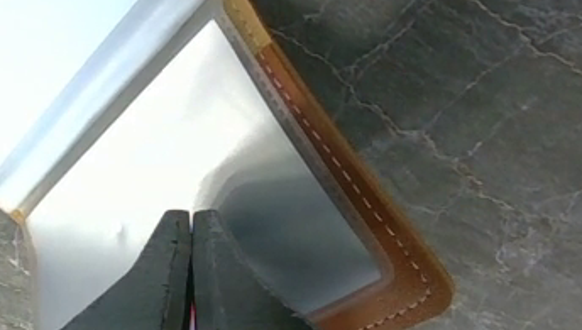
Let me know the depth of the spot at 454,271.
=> The spot at 454,271 sits about 18.8 cm away.
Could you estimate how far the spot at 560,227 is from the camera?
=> About 17.3 cm.
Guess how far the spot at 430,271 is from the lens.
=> 14.5 cm, roughly.
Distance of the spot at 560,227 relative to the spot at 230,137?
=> Just about 7.9 cm.
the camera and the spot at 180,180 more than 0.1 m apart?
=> yes
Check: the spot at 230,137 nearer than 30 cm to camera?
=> yes
